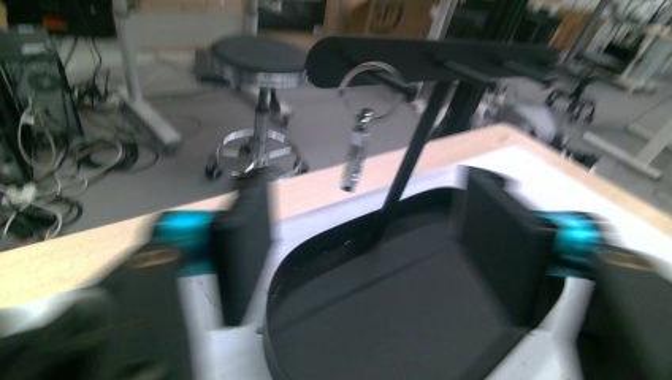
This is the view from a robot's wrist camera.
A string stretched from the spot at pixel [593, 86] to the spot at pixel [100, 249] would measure 454.4 centimetres.
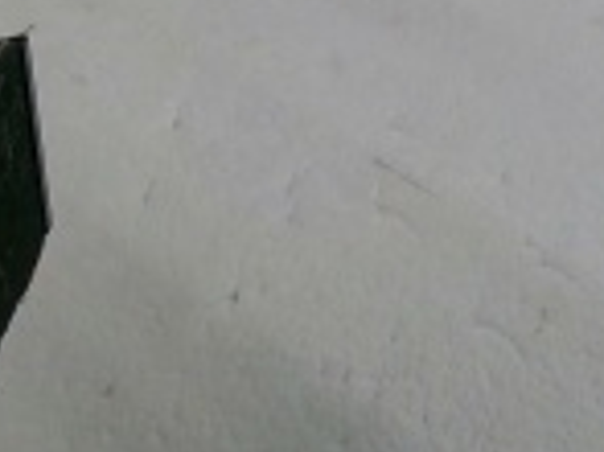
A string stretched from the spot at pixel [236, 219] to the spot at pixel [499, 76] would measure 7.1 centimetres.
